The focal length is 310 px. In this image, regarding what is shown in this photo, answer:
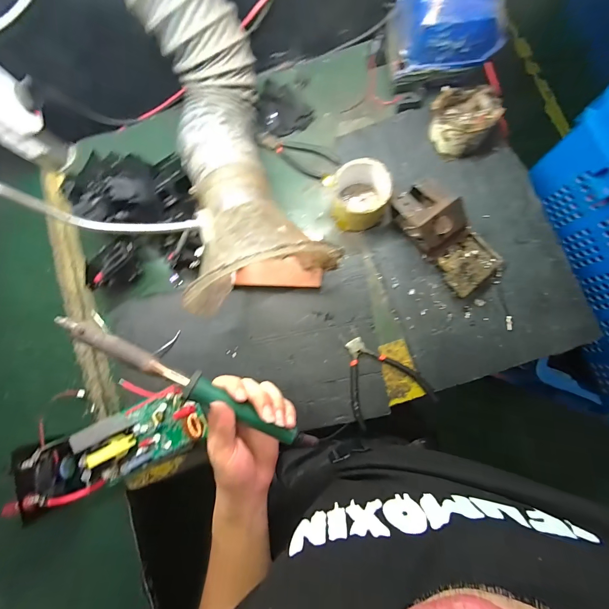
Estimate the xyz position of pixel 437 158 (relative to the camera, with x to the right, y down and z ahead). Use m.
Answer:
(0.218, -0.240, 0.503)

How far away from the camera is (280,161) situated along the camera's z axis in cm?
52.3

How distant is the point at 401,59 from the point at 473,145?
17.1cm

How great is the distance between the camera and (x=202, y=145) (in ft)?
1.331

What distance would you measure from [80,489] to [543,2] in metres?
2.093

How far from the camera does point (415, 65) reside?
0.455 meters

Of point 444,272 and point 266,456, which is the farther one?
point 444,272

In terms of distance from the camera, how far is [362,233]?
0.505m

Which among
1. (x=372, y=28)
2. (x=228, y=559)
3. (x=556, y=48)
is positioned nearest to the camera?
(x=228, y=559)

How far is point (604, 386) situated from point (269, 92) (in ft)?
2.490

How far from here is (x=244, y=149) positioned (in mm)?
420

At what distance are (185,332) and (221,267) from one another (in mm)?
233

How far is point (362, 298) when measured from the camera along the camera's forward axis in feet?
1.597

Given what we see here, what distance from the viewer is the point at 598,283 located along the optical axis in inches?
19.05

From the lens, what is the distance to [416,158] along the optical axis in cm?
50.2

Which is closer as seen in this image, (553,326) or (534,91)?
(553,326)

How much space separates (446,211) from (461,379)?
0.813ft

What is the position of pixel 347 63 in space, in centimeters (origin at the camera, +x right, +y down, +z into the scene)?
(7.5, -42.3, 53.7)

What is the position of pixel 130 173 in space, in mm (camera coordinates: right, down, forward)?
(-262, -198, 461)

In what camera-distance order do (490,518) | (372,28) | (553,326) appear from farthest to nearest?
1. (372,28)
2. (553,326)
3. (490,518)

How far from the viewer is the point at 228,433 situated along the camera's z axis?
12.07 inches

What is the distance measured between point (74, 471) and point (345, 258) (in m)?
0.531

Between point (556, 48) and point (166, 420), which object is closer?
point (166, 420)
